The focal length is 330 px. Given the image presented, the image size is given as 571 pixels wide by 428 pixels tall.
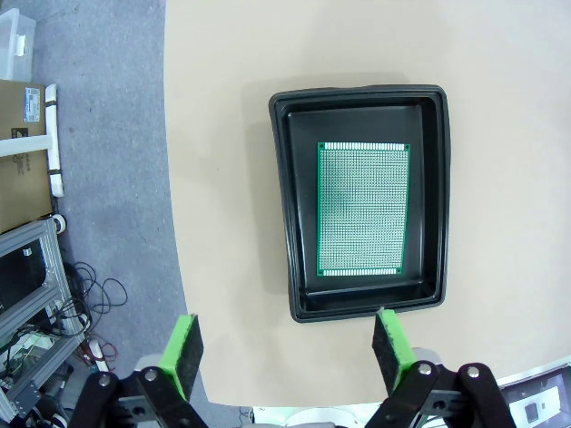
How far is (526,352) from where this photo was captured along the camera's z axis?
0.32 meters

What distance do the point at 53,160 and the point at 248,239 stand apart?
1306 mm

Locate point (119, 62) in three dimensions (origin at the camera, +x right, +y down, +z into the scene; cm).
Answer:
(-63.4, -58.3, 104.8)

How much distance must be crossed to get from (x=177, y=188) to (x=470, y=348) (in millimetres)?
359

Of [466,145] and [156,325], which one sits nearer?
[466,145]

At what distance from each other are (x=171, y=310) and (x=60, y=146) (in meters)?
0.85

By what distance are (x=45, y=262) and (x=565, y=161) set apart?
1.59m

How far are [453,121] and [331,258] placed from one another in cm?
16.5

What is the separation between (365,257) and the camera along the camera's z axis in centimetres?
28.8

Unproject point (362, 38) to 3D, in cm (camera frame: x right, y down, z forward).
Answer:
(6.4, -14.7, 24.2)

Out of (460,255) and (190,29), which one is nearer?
(190,29)

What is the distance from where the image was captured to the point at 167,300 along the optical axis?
4.194 ft

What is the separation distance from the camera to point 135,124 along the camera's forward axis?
3.631ft

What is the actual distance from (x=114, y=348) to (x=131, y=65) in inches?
51.10

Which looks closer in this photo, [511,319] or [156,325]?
[511,319]

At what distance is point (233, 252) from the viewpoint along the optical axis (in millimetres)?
293

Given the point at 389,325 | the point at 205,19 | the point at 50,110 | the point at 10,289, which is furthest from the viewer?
the point at 50,110

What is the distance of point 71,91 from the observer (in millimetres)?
1079

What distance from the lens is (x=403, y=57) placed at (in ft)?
0.80

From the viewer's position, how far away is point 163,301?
1.28 metres

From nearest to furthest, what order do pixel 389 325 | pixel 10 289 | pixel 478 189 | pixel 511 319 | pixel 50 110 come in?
pixel 389 325 → pixel 478 189 → pixel 511 319 → pixel 10 289 → pixel 50 110

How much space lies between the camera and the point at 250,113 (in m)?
0.26

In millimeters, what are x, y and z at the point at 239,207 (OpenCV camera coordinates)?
(-40, -6, 282)
